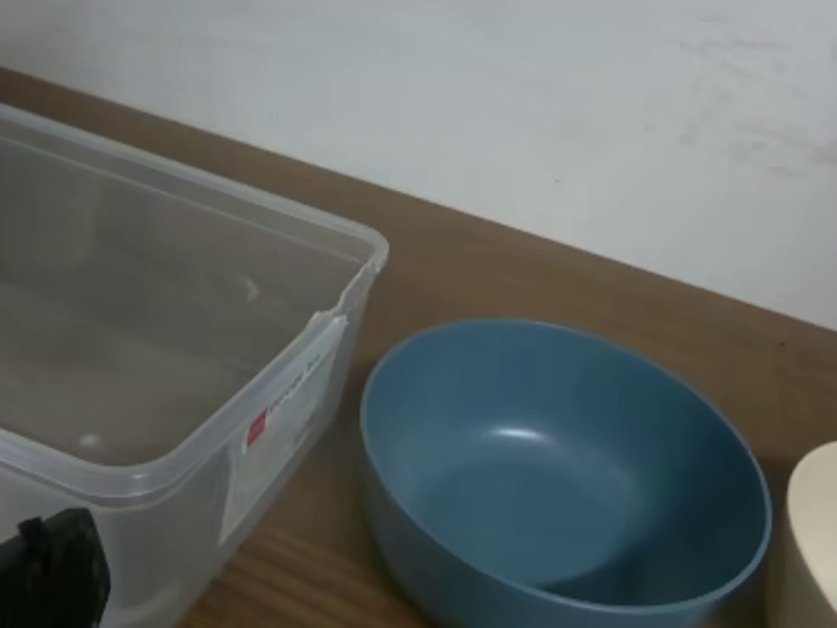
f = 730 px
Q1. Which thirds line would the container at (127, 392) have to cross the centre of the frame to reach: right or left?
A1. right

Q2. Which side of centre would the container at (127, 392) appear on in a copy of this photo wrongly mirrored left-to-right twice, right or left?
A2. left

